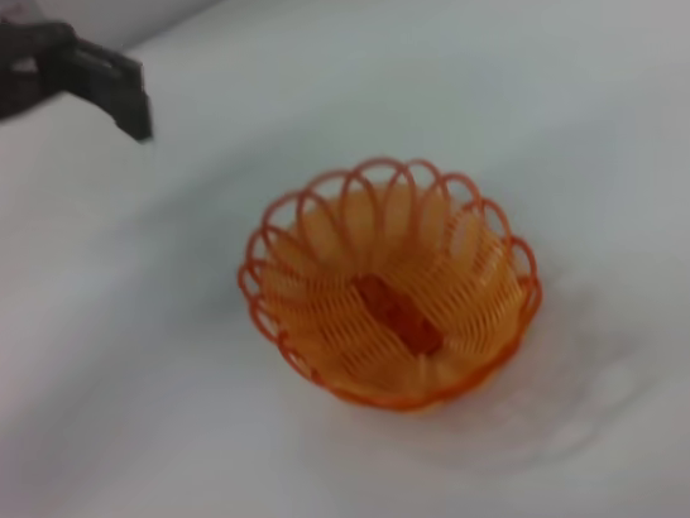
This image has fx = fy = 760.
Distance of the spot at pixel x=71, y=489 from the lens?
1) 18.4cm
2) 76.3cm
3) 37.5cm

3)

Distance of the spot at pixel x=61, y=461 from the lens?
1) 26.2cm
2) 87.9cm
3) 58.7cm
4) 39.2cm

4)

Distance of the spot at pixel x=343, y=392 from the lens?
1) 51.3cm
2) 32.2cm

2)

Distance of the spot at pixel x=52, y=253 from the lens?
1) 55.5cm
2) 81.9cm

1)

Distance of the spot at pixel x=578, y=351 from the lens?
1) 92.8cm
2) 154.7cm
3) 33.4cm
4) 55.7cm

3)

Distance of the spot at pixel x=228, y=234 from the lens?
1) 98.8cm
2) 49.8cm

2)

